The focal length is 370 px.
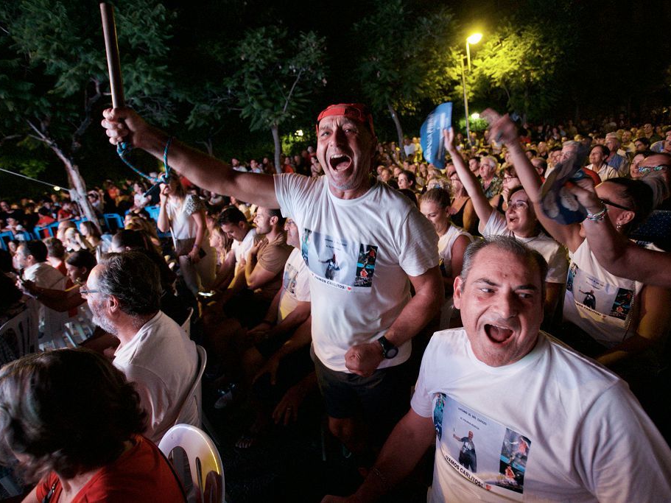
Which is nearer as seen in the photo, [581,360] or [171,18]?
[581,360]

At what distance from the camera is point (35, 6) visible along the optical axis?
808cm

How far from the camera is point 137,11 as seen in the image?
9.15 m

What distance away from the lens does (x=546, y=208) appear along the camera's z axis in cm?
176

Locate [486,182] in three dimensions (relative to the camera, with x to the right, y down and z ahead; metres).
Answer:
(3.04, -1.39, 7.39)

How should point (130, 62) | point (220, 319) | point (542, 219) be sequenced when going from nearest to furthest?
point (542, 219) < point (220, 319) < point (130, 62)

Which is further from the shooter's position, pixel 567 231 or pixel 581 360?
pixel 567 231

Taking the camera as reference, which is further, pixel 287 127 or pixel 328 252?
pixel 287 127

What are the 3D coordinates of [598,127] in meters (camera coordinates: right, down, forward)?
(19.75, -9.35, 27.64)

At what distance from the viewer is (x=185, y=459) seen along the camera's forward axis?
2254 millimetres

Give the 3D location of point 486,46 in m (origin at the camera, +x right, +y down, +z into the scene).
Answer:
(8.72, -11.84, 21.23)

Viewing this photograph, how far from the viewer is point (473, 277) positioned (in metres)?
1.48

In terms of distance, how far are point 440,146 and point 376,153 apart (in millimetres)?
1036

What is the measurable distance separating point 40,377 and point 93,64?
10.8 metres

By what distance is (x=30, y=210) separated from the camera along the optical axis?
1403 centimetres

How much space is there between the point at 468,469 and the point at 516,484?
0.18 m

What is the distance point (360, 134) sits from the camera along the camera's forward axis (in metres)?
1.94

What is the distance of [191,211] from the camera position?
5418mm

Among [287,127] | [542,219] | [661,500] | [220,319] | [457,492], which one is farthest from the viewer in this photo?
[287,127]

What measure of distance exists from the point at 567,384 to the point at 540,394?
0.30ft

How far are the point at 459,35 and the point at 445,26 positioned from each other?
58.9 inches

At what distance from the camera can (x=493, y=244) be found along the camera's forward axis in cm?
146

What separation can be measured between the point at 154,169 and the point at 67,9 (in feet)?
56.1
